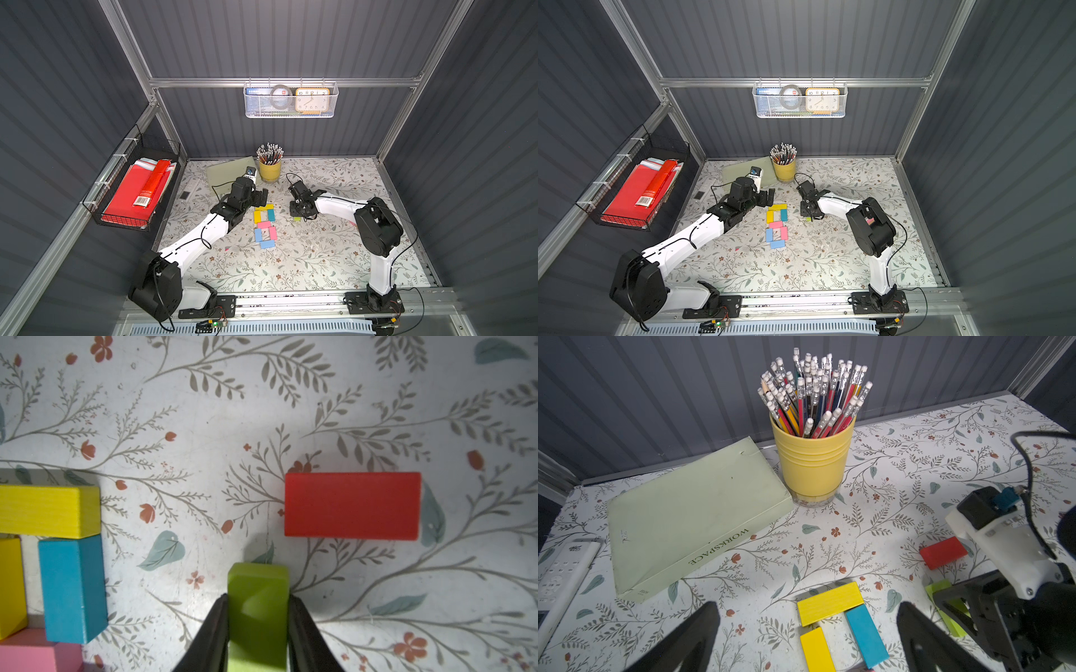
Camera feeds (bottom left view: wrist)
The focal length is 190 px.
### Tell me the distance from the viewpoint to the lime green block at column 257, row 597.
Options: 14.6 centimeters | 8.9 centimeters | 5.4 centimeters
8.9 centimeters

### the depth at the red block at column 351, row 505?
Options: 17.6 centimeters | 8.7 centimeters | 35.6 centimeters | 4.3 centimeters
8.7 centimeters

### What depth does the camera see point column 338, row 397 at?
Options: 2.3 centimeters | 4.8 centimeters | 10.0 centimeters
10.0 centimeters

### Say the depth of point column 378, row 579.
Options: 37.6 centimeters | 10.2 centimeters | 19.5 centimeters
10.2 centimeters

### Is point column 42, row 649 more than 20 centimeters from where the picture was taken?
Options: Yes | No
No

### Please verify whether the lens is less than 4 centimeters from point column 261, row 591.
Options: No | Yes
No

